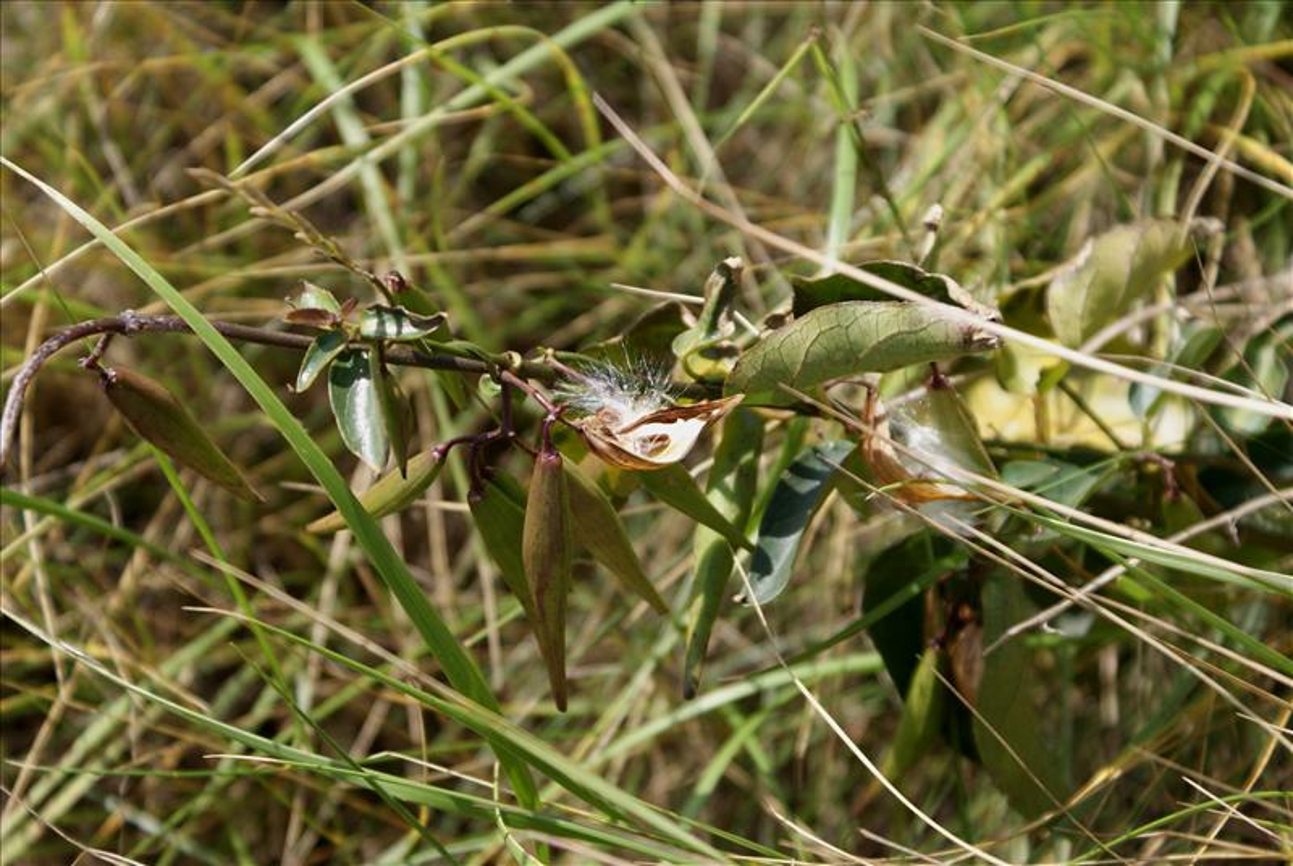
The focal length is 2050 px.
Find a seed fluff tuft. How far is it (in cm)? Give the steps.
Pixel: (618, 388)
Edge pixels: (555, 390), (673, 386)
Size in pixels = sqrt((673 - 555)**2 + (390 - 386)**2) = 118 px
True size ~ 2.5 cm
Depth = focal length * true size / size in pixels = 2050 * 2.5 / 118 = 43.4 cm
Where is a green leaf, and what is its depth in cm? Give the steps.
Pixel: (711, 545)
Edge pixels: (686, 697), (747, 409)
Size in pixels = sqrt((747 - 686)**2 + (697 - 409)**2) = 294 px
True size ~ 6.6 cm
Depth = focal length * true size / size in pixels = 2050 * 6.6 / 294 = 46.0 cm
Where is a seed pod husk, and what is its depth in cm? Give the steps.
Pixel: (550, 561)
Edge pixels: (547, 451), (563, 710)
Size in pixels = sqrt((563 - 547)**2 + (710 - 451)**2) = 259 px
True size ~ 5.2 cm
Depth = focal length * true size / size in pixels = 2050 * 5.2 / 259 = 41.2 cm
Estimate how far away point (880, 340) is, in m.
0.412
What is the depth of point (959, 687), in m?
0.473
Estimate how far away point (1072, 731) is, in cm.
58.7
